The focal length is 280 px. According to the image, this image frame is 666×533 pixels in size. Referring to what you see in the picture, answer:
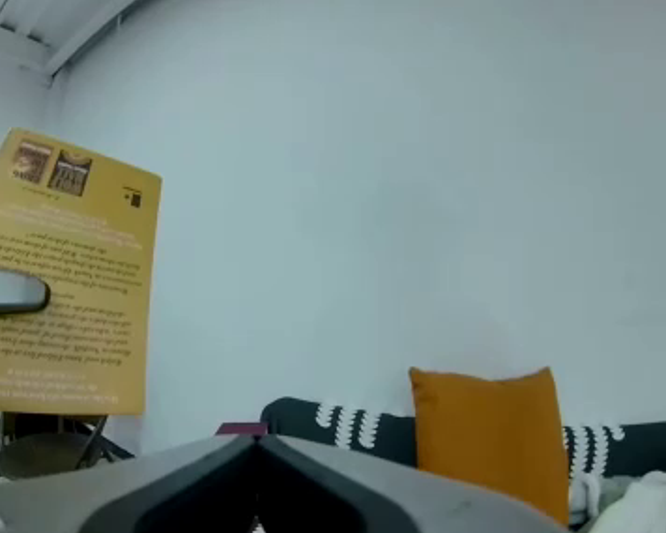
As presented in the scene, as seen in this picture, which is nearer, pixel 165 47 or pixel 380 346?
pixel 380 346

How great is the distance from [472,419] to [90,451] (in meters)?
1.12

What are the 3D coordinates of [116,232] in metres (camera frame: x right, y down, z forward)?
(-0.194, -0.036, 0.210)

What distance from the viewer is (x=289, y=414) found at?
0.77 meters

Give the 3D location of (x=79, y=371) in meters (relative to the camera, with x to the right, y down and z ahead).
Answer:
(-0.191, 0.079, 0.152)

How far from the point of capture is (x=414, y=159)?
2.545 feet

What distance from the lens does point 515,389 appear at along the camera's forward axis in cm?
58.9

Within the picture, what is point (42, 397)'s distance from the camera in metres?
0.12

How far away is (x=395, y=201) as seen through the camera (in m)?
0.78

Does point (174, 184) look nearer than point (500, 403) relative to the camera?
No

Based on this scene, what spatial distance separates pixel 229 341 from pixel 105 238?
75.7 cm

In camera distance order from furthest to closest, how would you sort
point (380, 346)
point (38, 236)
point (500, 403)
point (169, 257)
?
1. point (169, 257)
2. point (380, 346)
3. point (500, 403)
4. point (38, 236)

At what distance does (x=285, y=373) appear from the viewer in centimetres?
83.0

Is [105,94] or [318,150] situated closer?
[318,150]

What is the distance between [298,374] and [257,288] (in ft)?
0.98

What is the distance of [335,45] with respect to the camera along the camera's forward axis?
2.785 feet

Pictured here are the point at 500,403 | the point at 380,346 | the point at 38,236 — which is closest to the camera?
the point at 38,236

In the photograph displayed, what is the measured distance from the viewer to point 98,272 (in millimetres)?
187

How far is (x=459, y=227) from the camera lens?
73.9 cm

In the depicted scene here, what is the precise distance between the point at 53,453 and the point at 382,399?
3.806 ft

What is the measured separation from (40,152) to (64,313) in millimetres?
153

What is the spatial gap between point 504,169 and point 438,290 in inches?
14.24

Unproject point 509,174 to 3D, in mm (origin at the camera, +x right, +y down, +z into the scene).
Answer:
(465, -239, 710)
